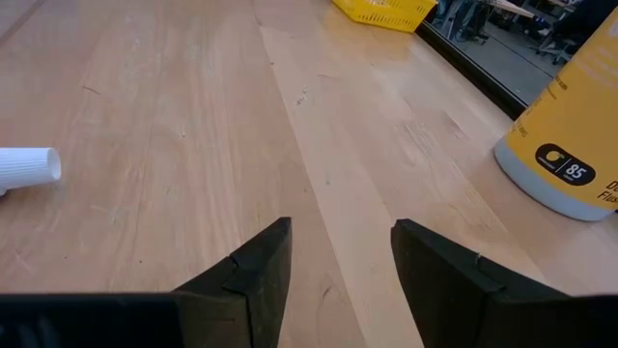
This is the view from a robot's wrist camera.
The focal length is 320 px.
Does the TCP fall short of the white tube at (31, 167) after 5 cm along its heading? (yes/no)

no

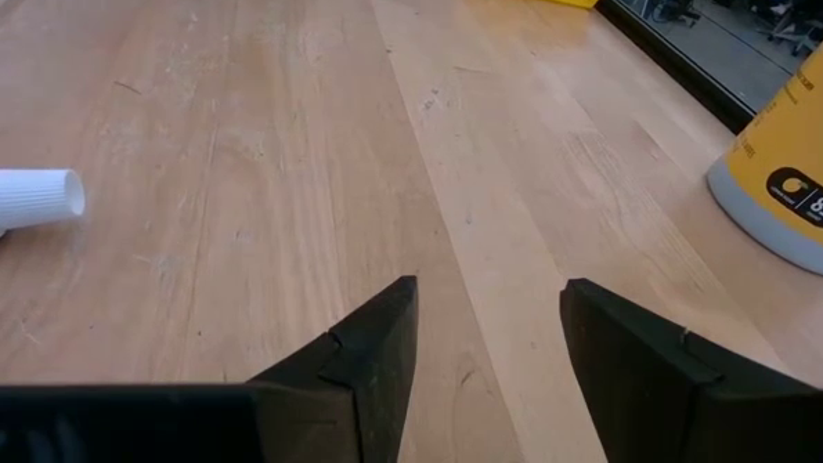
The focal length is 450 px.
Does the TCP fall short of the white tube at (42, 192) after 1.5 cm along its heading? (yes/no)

yes

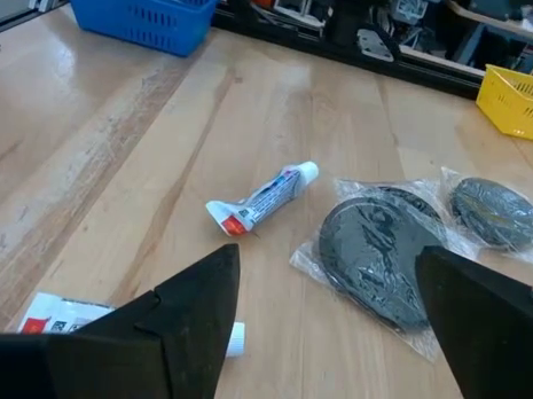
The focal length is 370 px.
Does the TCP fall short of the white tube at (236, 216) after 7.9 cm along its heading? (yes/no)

yes

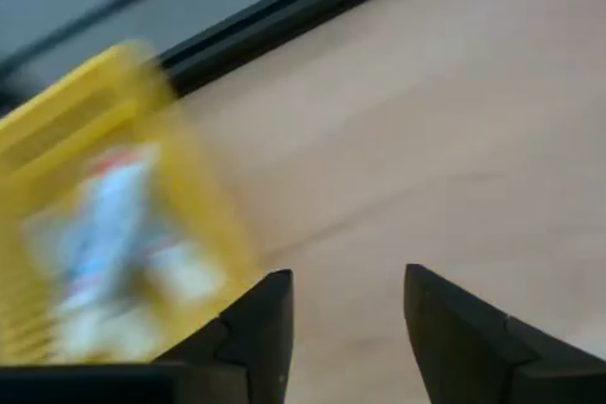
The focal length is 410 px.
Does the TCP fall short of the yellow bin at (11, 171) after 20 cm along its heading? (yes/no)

no

